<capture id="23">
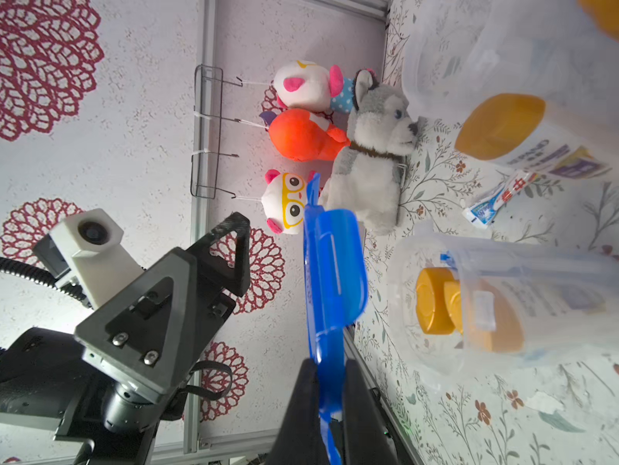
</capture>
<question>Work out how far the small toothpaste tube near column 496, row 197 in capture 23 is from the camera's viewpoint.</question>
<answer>Roughly 23.7 centimetres</answer>
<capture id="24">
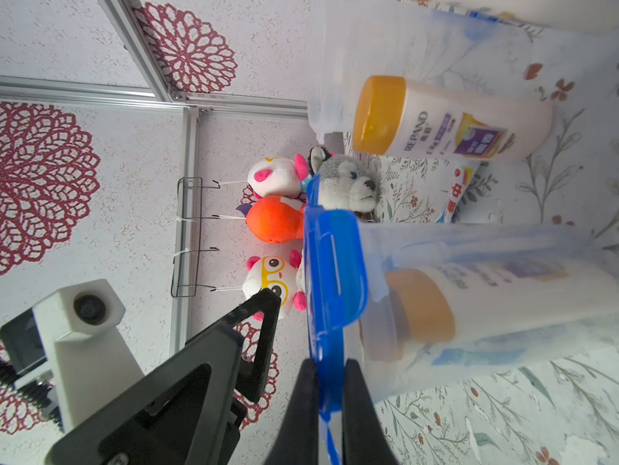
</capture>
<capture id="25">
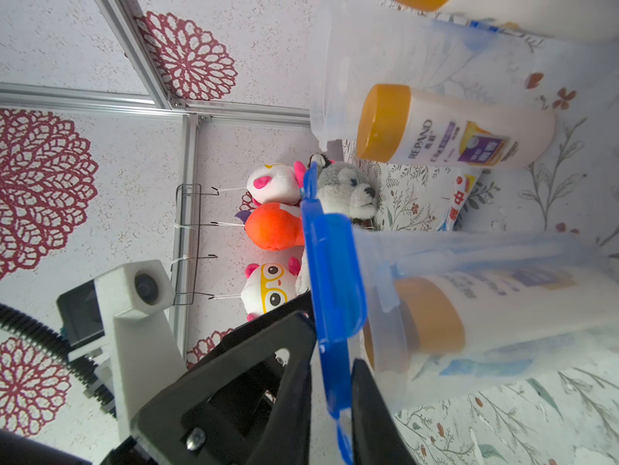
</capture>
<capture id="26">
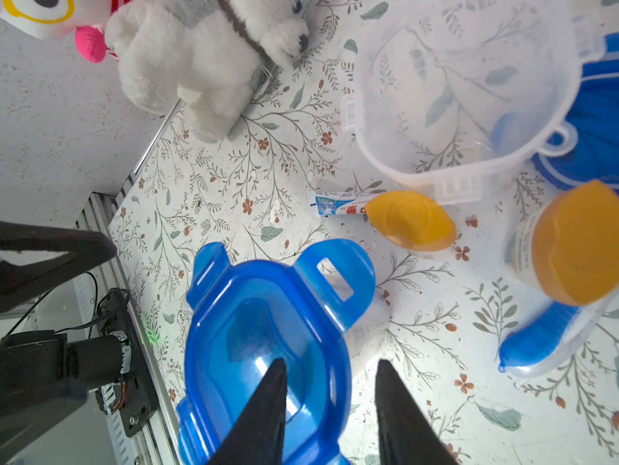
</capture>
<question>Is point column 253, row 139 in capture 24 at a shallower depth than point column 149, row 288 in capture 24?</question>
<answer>No</answer>
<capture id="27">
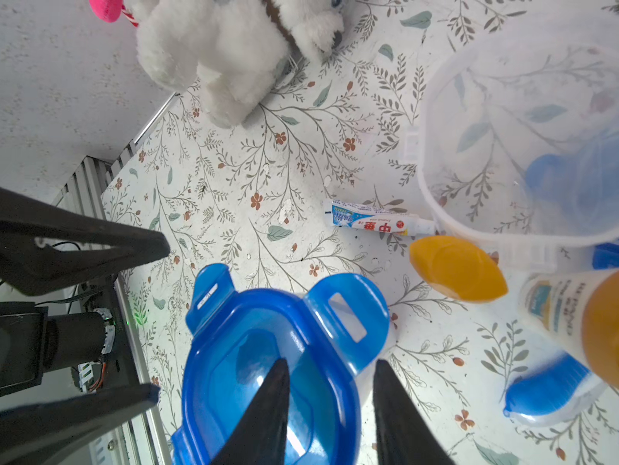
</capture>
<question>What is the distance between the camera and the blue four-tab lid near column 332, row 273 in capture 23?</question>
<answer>Roughly 8.6 centimetres</answer>
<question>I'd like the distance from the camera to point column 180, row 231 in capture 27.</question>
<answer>Roughly 37.5 centimetres</answer>
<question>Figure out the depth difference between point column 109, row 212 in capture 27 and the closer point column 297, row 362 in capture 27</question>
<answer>Roughly 36.0 centimetres</answer>
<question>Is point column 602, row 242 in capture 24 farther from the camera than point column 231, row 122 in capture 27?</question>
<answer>No</answer>
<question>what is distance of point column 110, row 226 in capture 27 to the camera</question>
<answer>Roughly 12.6 centimetres</answer>
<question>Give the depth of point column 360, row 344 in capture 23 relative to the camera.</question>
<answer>Roughly 57.5 centimetres</answer>
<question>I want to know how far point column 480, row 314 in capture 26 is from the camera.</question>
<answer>Roughly 19.2 centimetres</answer>
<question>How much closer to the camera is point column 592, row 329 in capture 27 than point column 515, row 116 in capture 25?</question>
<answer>5.1 centimetres</answer>
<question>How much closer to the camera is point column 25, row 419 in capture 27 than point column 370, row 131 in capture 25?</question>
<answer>5.6 centimetres</answer>
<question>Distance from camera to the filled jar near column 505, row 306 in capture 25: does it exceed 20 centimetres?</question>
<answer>No</answer>
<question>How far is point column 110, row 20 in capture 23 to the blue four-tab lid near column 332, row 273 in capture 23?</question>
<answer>Roughly 70.6 centimetres</answer>
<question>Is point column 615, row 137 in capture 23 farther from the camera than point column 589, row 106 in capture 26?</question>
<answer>No</answer>
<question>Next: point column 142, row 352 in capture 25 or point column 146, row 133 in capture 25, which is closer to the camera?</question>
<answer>Point column 142, row 352 in capture 25</answer>
